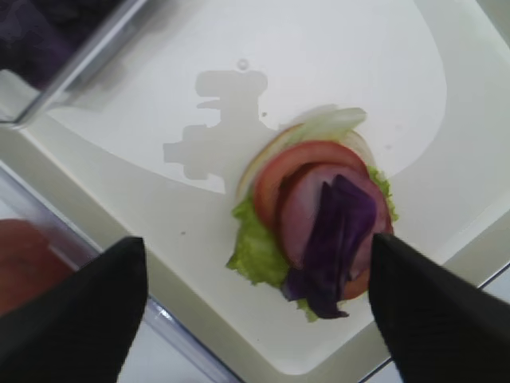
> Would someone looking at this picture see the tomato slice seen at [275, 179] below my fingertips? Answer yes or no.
no
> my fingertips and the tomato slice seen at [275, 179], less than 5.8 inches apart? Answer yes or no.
yes
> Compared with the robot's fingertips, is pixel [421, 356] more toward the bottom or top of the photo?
bottom
